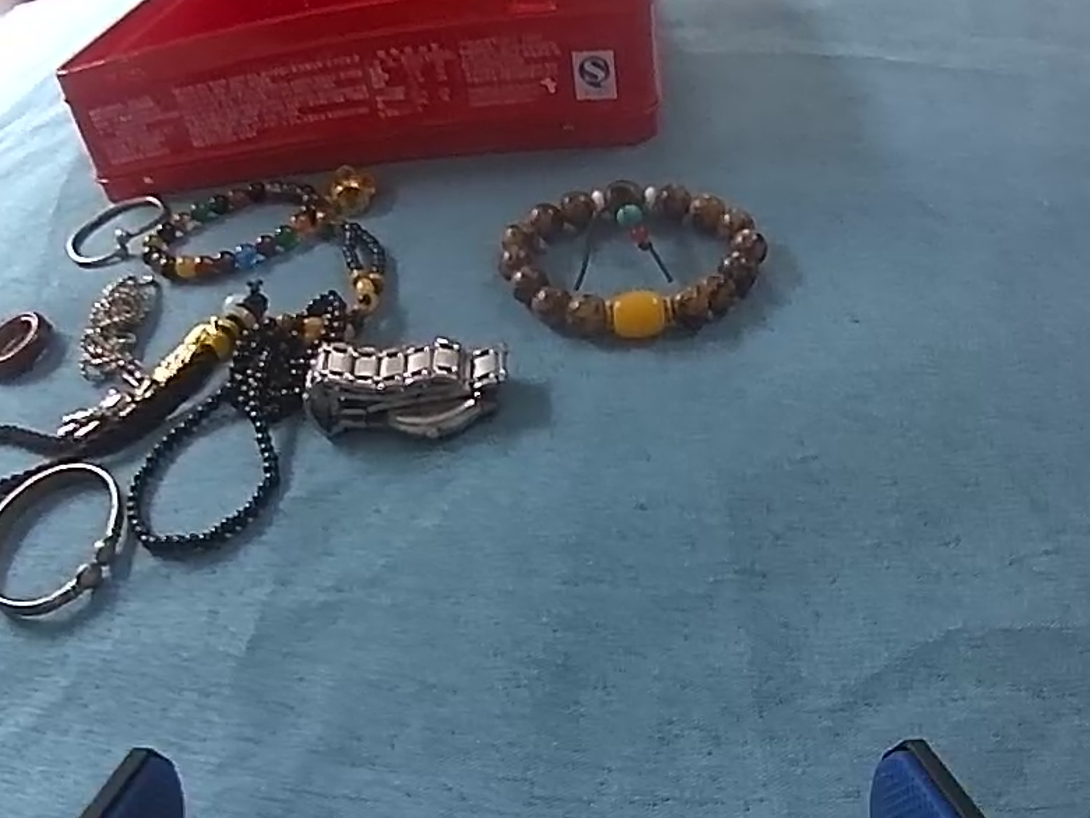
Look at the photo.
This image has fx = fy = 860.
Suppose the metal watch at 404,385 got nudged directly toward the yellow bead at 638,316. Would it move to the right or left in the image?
right
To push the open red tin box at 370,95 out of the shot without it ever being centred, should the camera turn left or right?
right
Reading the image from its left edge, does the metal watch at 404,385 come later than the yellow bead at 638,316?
no
